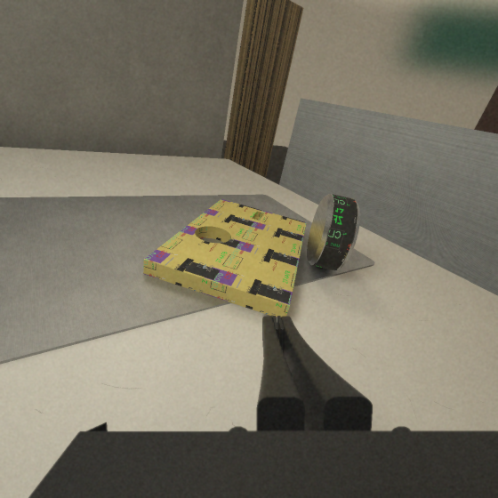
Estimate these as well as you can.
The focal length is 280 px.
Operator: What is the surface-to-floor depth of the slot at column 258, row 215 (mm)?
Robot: 8 millimeters
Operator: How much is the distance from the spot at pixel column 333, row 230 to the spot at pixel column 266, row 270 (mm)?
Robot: 80 millimeters
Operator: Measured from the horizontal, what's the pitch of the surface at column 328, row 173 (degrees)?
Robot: 90°
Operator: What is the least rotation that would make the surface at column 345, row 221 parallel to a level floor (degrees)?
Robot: 50°
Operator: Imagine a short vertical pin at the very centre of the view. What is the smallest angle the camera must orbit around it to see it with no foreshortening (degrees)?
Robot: 28°
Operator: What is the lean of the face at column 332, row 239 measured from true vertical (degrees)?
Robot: 11°
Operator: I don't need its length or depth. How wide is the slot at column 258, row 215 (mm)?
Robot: 12 millimeters
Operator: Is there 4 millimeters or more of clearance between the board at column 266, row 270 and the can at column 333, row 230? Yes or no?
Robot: yes
